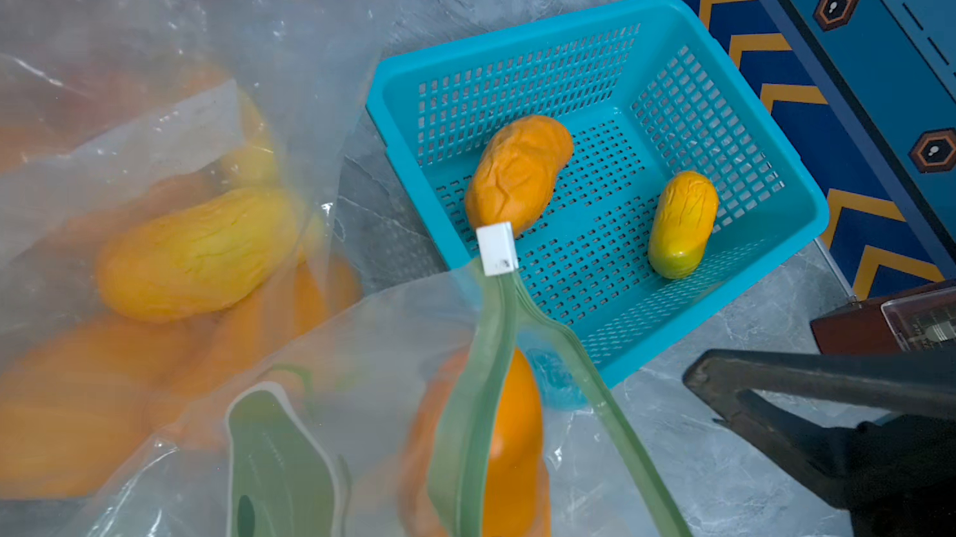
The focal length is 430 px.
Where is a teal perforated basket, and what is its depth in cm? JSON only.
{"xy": [622, 68], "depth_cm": 46.2}
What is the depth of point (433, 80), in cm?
33.3
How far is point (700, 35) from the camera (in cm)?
42.4
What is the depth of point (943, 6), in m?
0.444
